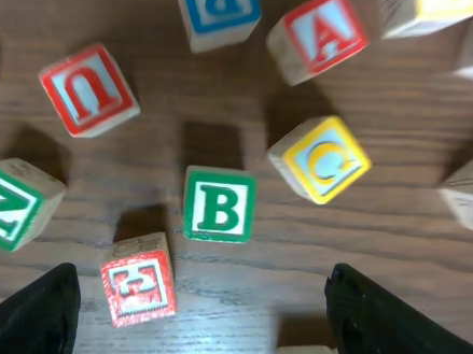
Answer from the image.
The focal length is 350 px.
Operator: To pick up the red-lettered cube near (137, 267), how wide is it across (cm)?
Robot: 3.0 cm
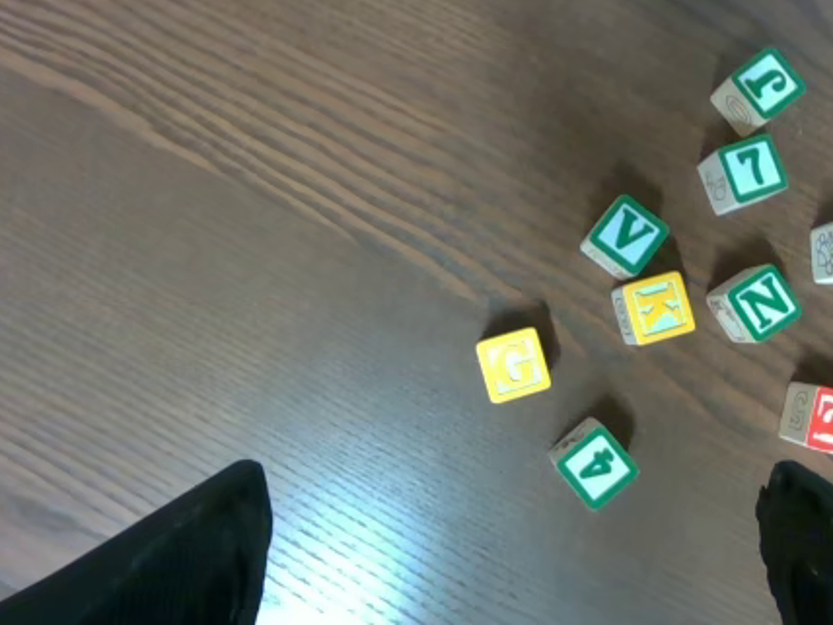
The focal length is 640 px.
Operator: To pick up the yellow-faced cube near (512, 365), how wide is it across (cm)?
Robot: 3.1 cm
